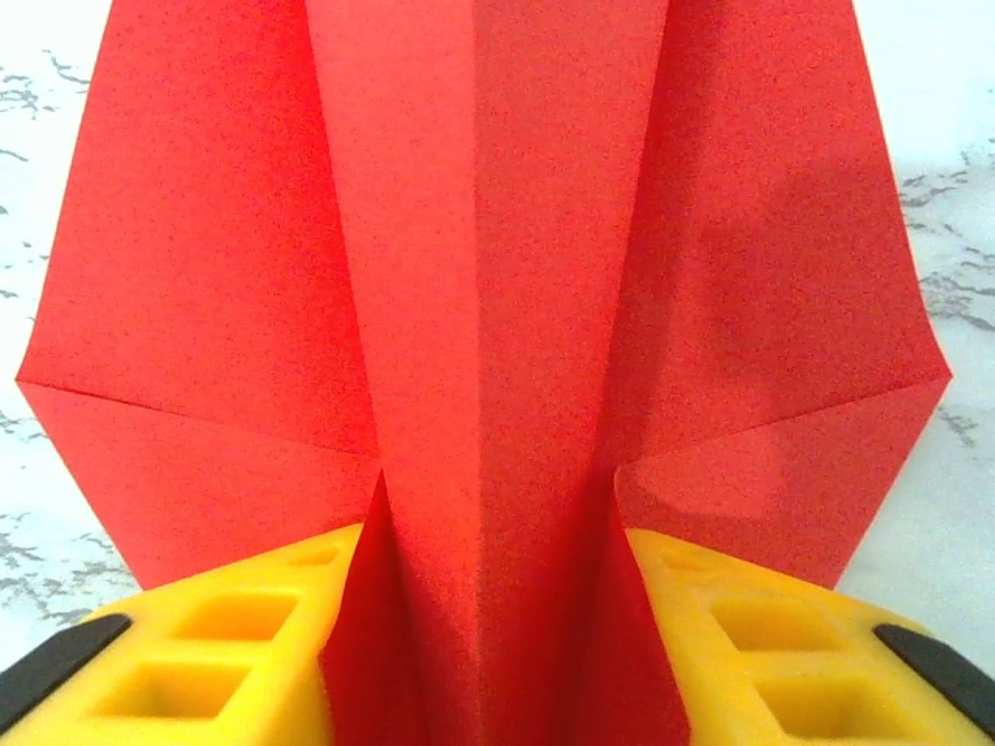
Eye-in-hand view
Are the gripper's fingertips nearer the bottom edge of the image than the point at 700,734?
No.
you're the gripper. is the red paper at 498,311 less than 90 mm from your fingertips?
Yes.
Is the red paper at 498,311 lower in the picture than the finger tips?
No.
